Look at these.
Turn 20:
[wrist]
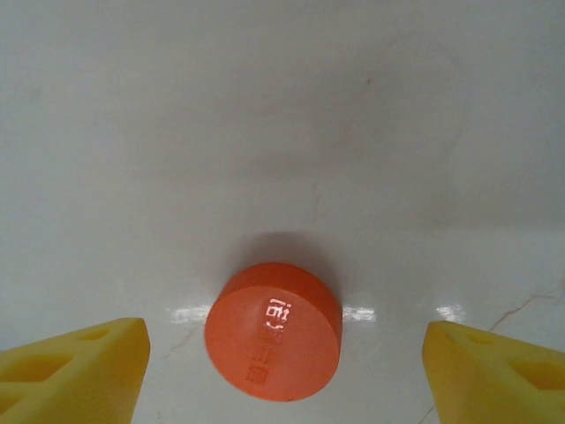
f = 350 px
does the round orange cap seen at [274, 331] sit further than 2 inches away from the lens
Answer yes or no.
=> Yes.
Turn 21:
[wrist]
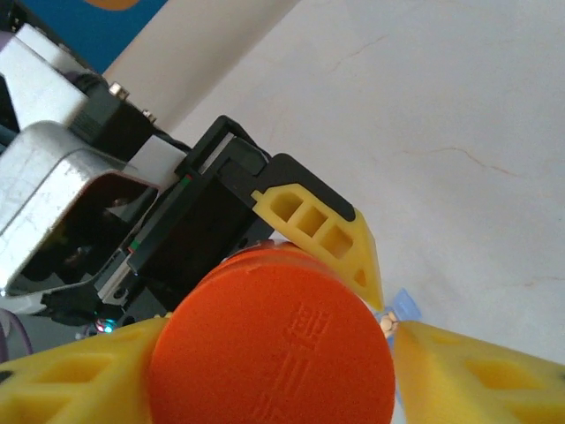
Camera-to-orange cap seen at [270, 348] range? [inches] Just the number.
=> 2.5
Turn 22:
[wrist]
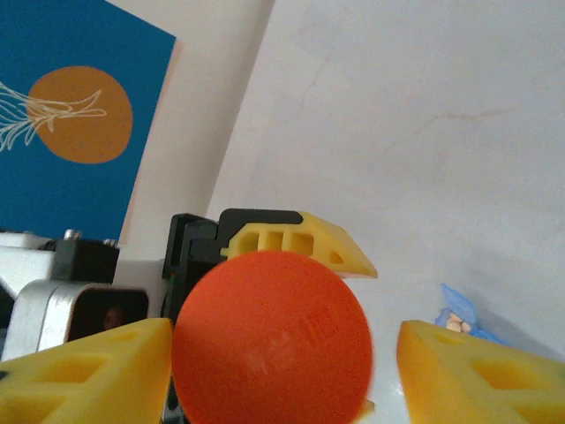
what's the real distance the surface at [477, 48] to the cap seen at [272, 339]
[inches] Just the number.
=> 14.7
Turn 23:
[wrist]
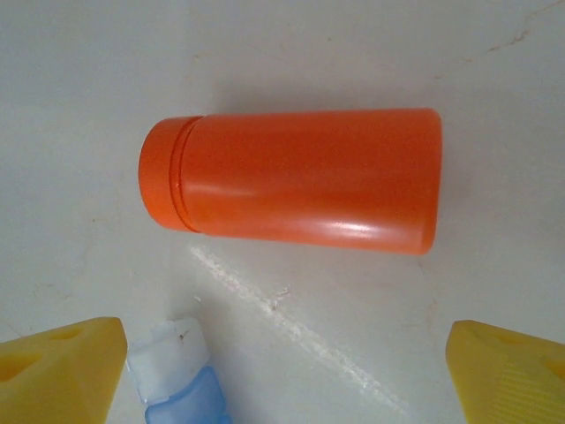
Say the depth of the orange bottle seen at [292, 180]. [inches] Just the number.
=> 4.5
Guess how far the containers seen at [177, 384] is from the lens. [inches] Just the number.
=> 6.5
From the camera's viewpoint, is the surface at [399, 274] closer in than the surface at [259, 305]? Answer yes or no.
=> Yes.
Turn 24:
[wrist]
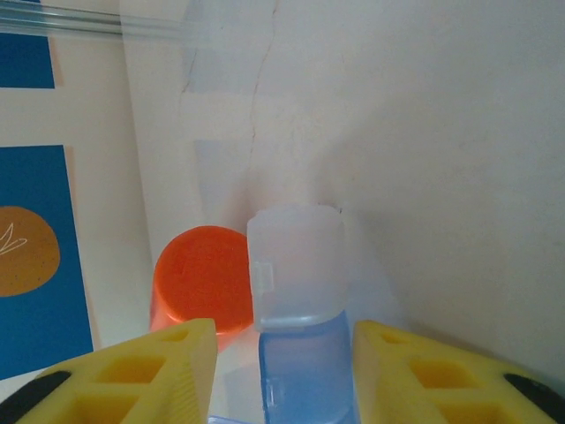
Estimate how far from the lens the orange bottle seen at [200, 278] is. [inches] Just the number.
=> 5.9
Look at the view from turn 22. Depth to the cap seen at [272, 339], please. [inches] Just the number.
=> 3.1
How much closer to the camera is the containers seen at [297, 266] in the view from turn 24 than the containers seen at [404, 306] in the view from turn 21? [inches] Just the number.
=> 8.7
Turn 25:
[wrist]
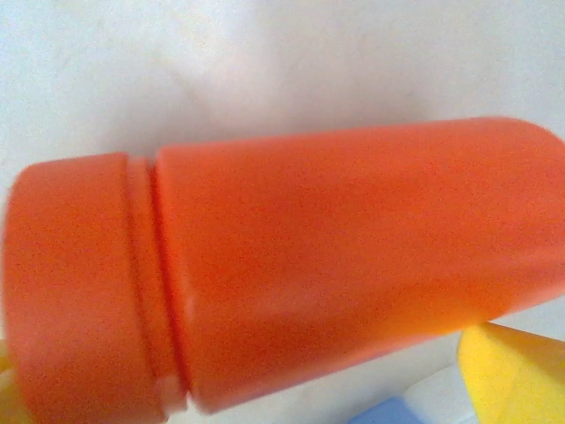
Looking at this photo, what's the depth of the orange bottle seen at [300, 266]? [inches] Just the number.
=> 2.4
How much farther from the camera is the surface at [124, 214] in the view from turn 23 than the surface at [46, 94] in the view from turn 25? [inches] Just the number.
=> 4.9
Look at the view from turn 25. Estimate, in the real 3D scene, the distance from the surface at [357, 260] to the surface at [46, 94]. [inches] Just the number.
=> 3.0
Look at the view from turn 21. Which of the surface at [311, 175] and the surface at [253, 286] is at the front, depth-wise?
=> surface at [253, 286]
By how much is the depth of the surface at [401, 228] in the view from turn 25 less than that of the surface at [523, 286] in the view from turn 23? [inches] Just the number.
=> 2.8
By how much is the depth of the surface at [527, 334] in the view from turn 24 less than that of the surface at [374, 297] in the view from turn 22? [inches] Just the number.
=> 12.1
